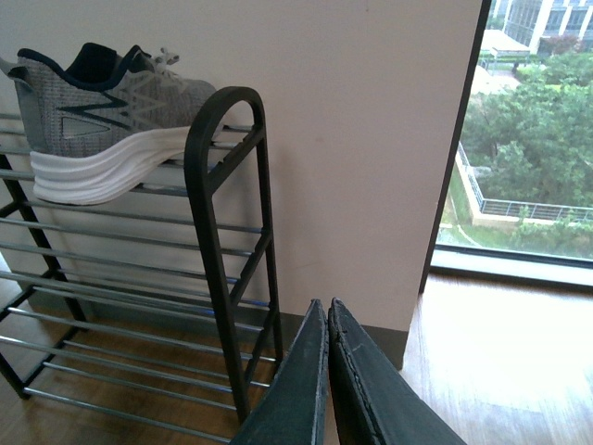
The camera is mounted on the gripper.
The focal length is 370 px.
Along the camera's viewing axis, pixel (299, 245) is 63.9 centimetres out.
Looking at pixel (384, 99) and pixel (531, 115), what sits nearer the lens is pixel (384, 99).
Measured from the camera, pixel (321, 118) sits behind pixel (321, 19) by 6.8 centimetres.
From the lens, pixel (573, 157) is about 93.5 centimetres away.
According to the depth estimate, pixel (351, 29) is 44.2 centimetres from the camera.
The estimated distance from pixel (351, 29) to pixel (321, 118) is 11.6 centimetres.
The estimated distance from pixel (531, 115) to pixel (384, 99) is 62.7 centimetres.
